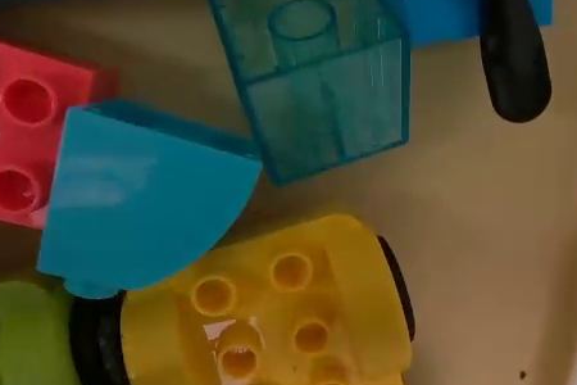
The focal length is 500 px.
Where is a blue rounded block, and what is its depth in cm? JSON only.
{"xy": [142, 198], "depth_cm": 9.1}
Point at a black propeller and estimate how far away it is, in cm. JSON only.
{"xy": [514, 51], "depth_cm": 9.8}
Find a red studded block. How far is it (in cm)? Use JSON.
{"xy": [22, 126], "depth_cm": 9.2}
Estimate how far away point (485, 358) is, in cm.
15.4
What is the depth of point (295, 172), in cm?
11.1
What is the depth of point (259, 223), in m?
0.123
